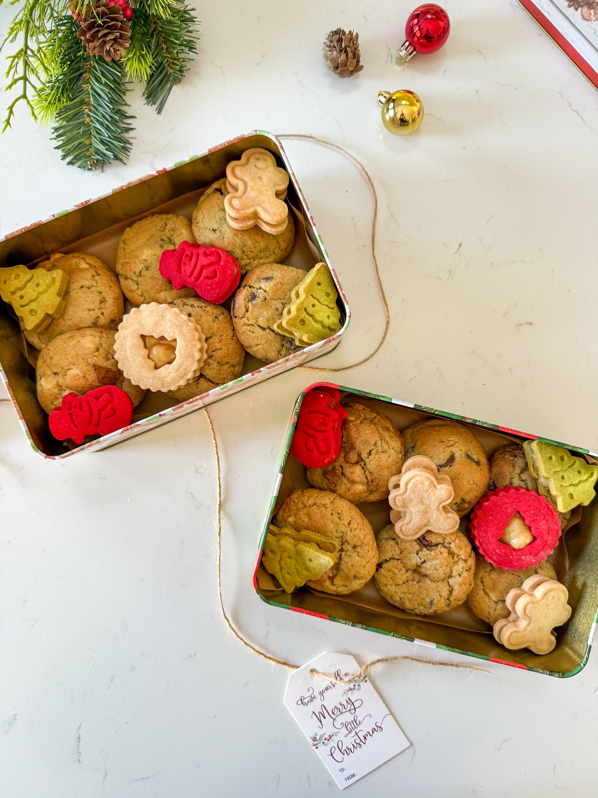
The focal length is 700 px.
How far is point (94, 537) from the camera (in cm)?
50.6
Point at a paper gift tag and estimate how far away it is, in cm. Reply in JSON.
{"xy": [344, 718], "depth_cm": 49.6}
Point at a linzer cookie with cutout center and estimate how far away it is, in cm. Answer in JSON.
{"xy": [159, 347], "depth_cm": 45.9}
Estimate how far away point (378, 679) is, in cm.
50.4
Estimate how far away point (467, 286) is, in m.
0.524
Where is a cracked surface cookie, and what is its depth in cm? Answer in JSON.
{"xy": [80, 367], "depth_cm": 46.2}
